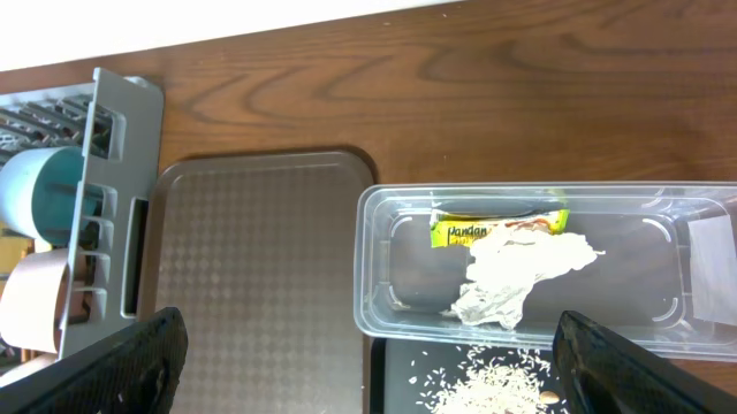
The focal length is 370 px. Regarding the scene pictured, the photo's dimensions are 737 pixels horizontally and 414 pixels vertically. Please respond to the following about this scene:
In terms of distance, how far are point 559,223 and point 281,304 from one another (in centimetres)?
31.6

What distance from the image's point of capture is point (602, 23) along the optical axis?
1.394 feet

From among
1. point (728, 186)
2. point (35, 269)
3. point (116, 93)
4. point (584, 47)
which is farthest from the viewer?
point (116, 93)

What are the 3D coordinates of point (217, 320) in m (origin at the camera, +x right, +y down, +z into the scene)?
(-0.180, 0.140, 0.453)

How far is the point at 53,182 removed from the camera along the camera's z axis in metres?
0.406

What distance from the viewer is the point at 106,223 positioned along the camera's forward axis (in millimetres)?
441

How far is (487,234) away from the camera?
0.380 m

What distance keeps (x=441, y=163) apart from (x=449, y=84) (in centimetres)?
9.9

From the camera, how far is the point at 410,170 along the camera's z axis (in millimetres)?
439

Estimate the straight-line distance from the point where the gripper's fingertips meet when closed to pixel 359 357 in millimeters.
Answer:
336

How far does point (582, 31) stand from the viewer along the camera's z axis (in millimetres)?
428

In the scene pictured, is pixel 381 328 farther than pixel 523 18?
No

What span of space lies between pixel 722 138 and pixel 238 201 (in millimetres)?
538

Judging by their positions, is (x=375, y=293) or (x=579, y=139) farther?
(x=579, y=139)

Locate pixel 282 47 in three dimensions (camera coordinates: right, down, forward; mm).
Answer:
(-112, -215, 507)

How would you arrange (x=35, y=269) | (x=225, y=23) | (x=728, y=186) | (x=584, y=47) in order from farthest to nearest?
(x=225, y=23) > (x=584, y=47) > (x=35, y=269) > (x=728, y=186)

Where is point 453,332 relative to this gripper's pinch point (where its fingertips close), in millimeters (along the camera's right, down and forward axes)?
(86, 90, 269)

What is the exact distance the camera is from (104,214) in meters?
0.441

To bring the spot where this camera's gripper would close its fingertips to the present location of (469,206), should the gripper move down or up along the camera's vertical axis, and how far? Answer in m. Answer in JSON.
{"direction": "up", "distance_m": 0.034}

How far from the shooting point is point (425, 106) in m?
0.450

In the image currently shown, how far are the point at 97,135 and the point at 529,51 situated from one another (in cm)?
52.3

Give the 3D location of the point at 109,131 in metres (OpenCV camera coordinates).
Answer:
(-0.320, -0.093, 0.464)

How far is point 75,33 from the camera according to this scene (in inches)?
20.76

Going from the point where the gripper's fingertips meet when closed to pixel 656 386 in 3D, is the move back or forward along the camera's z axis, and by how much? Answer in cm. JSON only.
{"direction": "back", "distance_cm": 3.2}

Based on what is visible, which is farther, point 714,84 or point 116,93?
point 116,93

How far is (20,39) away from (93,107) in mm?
254

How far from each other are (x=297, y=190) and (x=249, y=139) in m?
0.102
